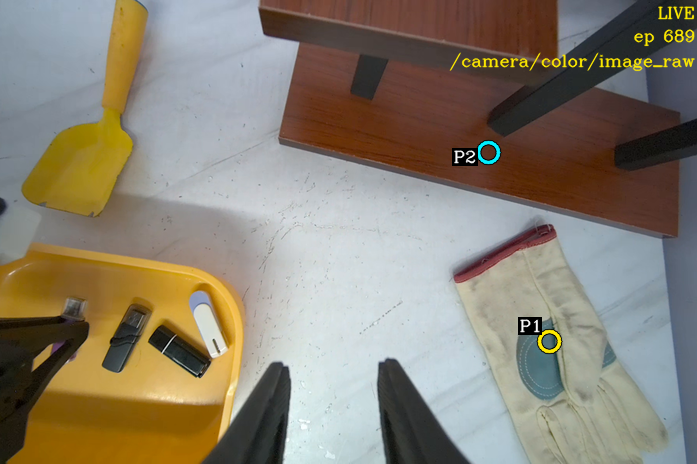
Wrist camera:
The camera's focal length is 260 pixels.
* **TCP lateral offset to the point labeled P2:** 16.9 cm right
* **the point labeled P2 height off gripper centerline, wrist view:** 2.9 cm up
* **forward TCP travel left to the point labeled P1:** 14.0 cm
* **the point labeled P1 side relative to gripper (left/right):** Right
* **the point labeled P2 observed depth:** 28.7 cm
